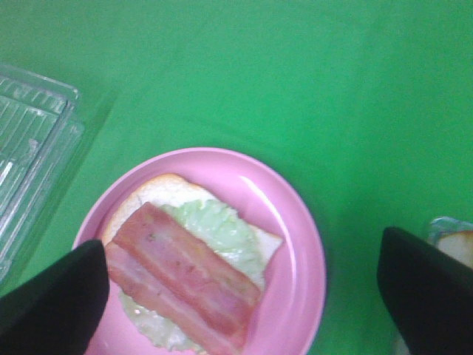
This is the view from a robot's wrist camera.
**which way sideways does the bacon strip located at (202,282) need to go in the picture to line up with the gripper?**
right

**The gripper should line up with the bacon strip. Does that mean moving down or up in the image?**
down

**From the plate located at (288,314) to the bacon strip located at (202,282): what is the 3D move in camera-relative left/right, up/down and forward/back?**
left: 70 millimetres; up: 30 millimetres; back: 14 millimetres

